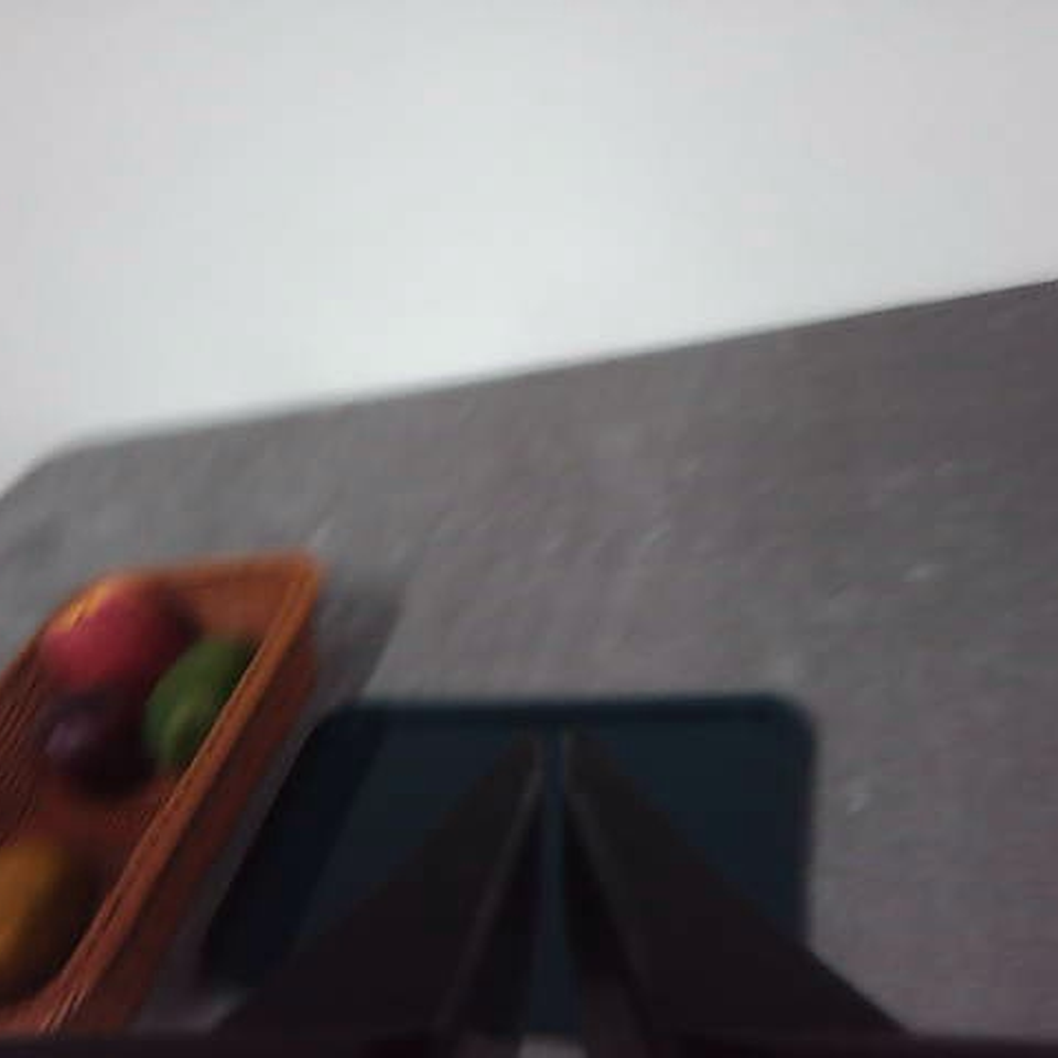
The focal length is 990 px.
which one closer to camera, the plate or the golden oval fruit? Tell me briefly.
the plate
what depth is the red fruit at
(in cm) Tell me briefly.
57.0 cm, roughly.
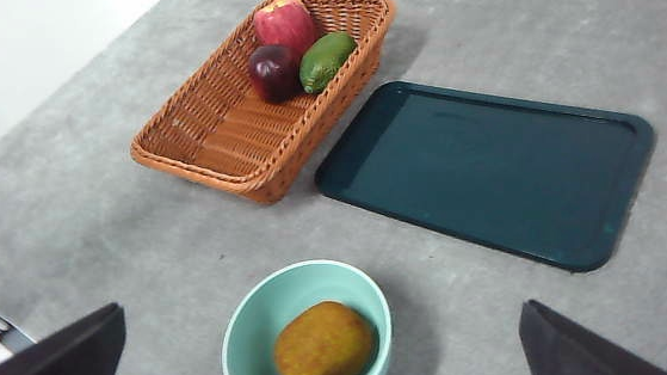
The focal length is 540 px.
what depth is the dark flat tray at
(in cm) Tell me briefly.
47.5 cm, roughly.
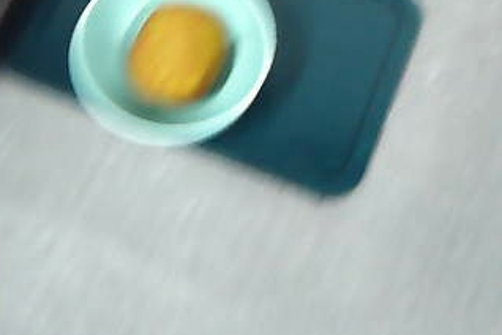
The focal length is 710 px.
what depth is the dark flat rectangular plate at
(in cm) Tell me briefly.
48.3 cm, roughly.
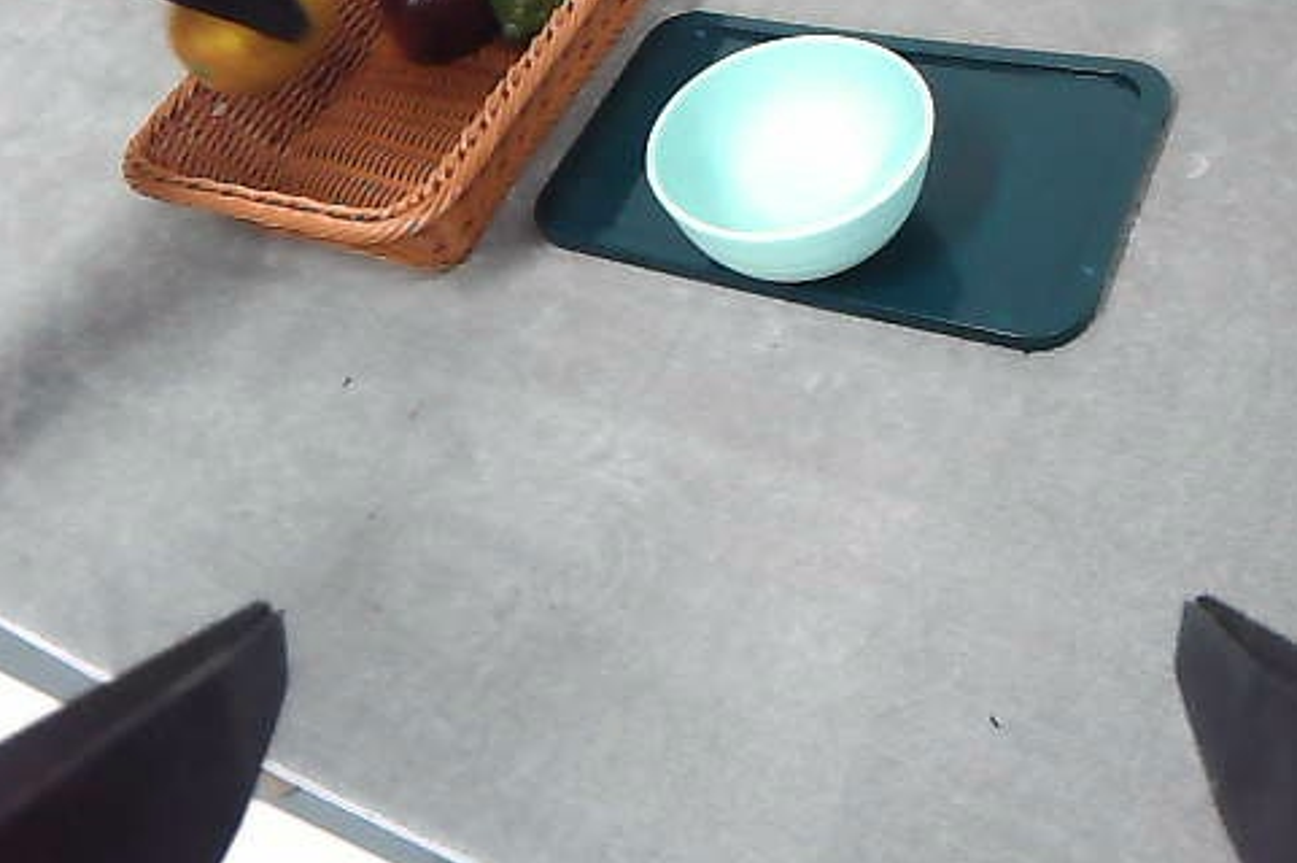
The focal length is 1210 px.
what depth is the desk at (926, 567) at
(in cm) Tell me briefly.
43.6 cm, roughly.
